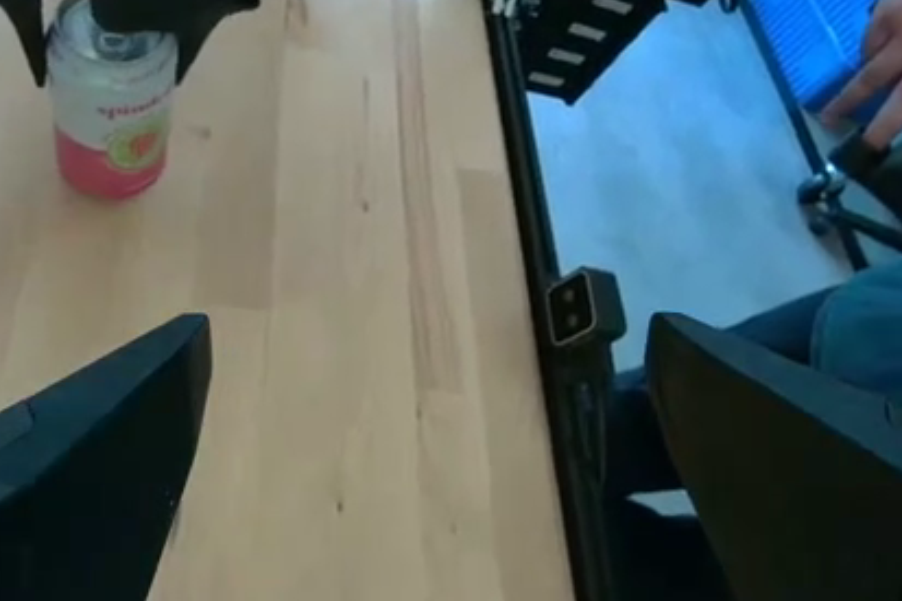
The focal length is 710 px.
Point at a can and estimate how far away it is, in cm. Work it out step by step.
Position in the image: (114, 68)
Edge pixels: (51, 97), (171, 97)
Span in the image = 171 - 51 = 120 px
True span ≈ 6.1 cm
Depth = focal length · true span / span in the image = 710 · 6.1 / 120 = 36.1 cm
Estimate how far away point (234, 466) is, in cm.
38.6
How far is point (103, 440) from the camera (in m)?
0.073
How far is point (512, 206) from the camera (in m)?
0.554
